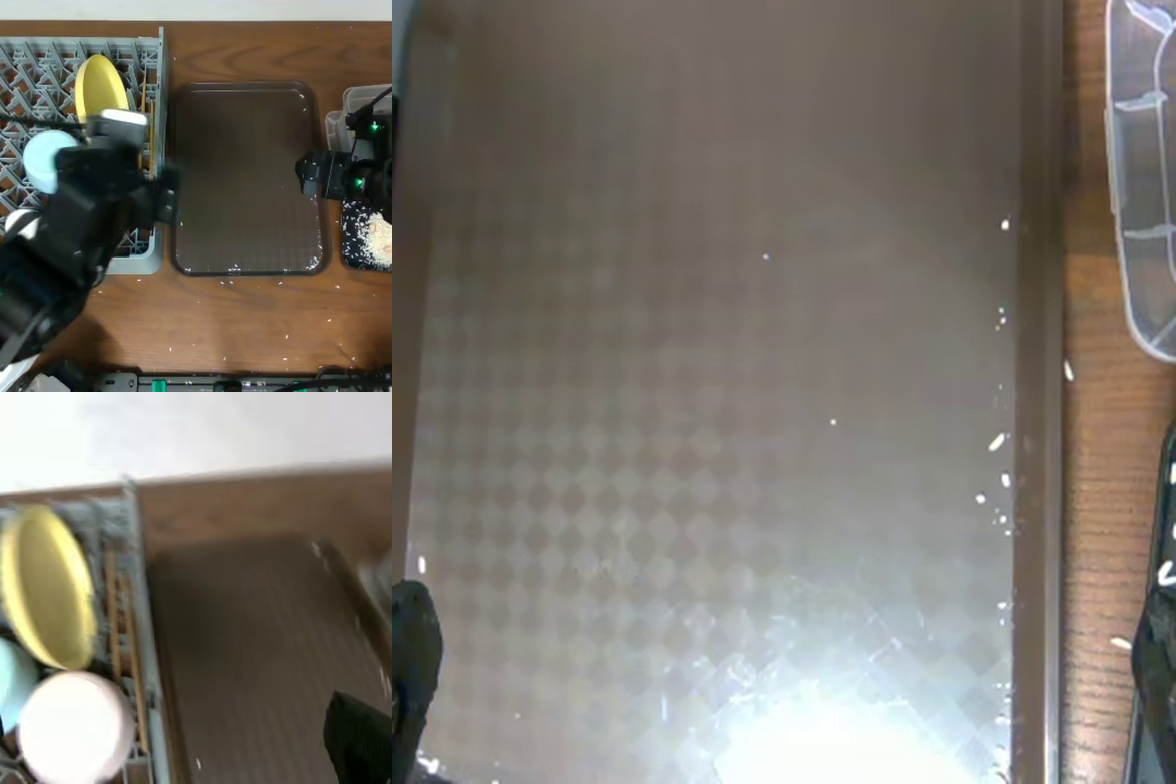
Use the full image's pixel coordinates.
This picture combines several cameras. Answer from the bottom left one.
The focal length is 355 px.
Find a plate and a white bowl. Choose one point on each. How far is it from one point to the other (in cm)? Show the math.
Plate: pixel (47, 588), depth ≈ 41.0 cm
White bowl: pixel (76, 725), depth ≈ 33.2 cm
Difference across the image ≈ 13.9 cm
Depth difference = 41.0 − 33.2 = 7.8 cm
Distance = √(difference across the image² + depth difference²) = √(13.9² + 7.8²) = 15.9 cm
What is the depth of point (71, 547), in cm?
46.6
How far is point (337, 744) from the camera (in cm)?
8.9
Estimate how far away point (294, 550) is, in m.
0.550
